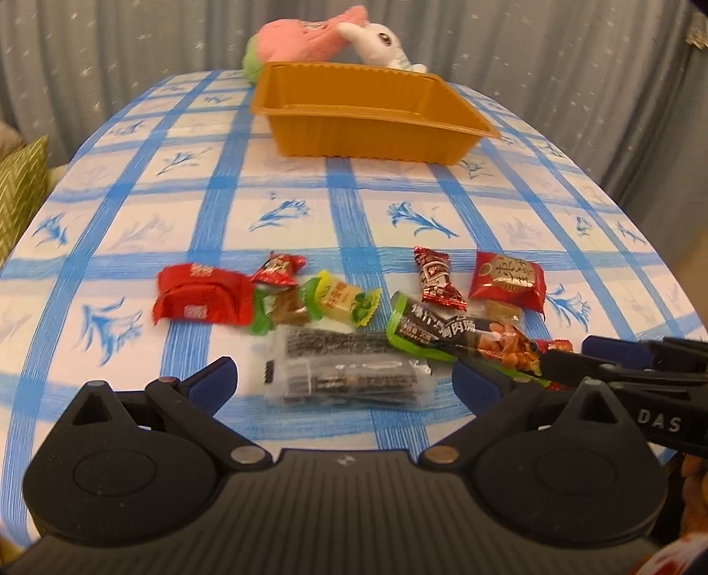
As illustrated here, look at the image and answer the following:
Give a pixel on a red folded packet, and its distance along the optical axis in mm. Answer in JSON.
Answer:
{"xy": [202, 298], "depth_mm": 177}

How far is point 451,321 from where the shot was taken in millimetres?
172

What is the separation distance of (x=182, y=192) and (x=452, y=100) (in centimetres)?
35.8

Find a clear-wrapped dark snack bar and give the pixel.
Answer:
(345, 369)

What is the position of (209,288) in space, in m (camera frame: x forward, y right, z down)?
(0.177, -0.077, 0.005)

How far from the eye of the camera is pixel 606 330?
0.717ft

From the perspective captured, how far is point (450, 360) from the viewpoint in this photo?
171 millimetres

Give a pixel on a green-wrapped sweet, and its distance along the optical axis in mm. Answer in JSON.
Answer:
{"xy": [348, 303], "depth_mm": 196}

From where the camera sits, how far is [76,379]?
144mm

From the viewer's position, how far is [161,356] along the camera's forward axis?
16.8 centimetres

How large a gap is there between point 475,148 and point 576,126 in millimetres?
883

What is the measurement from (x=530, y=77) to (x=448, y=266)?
2.966 ft

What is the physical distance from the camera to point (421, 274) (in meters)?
0.225

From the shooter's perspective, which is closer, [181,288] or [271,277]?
[181,288]

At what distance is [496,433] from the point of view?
0.065 metres

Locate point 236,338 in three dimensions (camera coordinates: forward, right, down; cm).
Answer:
(18.4, -6.3, 3.4)

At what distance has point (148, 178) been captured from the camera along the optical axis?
287 mm

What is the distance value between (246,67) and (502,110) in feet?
1.787

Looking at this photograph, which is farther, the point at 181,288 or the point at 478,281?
the point at 478,281

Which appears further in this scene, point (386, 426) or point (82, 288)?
point (82, 288)
